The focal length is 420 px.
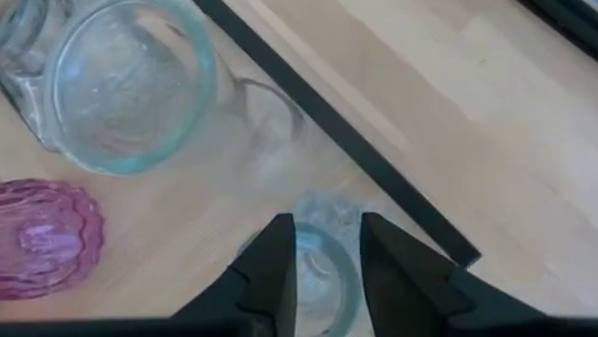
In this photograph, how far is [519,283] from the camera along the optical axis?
0.35 m

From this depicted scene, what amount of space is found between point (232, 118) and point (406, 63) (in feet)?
0.67

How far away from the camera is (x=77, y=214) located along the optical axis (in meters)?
0.23

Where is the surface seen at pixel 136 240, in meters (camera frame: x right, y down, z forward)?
(-0.100, 0.044, 0.250)

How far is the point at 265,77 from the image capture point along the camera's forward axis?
248mm

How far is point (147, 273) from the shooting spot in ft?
0.81

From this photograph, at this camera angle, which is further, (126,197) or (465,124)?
(465,124)

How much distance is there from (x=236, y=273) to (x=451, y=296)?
0.116ft

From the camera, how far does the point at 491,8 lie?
0.37 metres

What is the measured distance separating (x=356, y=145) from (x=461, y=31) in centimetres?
24.2

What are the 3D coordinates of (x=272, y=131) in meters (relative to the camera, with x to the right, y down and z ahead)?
(-0.016, -0.022, 0.245)

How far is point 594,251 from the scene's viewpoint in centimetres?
34.0

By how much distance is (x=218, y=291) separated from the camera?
66mm

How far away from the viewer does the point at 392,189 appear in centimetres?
19.4

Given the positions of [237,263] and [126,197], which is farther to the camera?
[126,197]

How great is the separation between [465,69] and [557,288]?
0.20m

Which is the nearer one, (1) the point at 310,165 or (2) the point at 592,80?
(1) the point at 310,165
